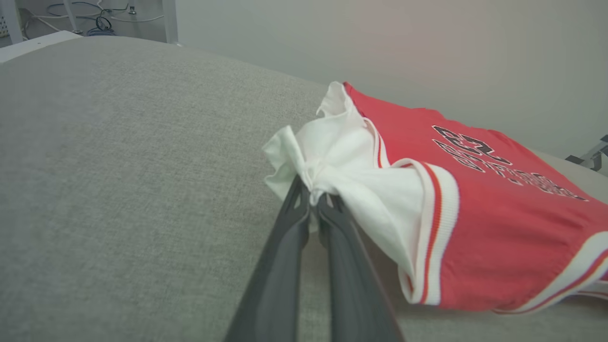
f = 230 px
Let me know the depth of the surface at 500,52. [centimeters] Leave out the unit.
48.3
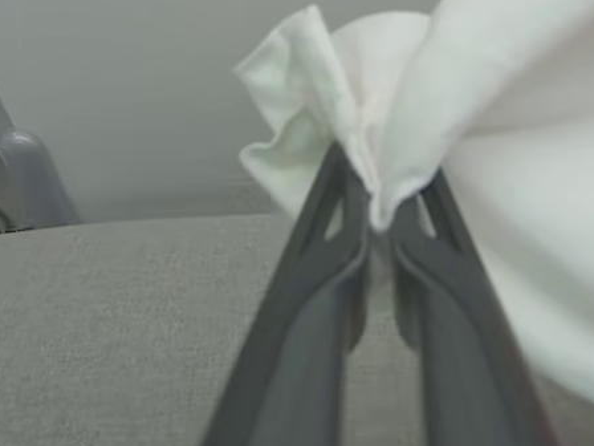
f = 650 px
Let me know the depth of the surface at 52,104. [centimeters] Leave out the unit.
61.5
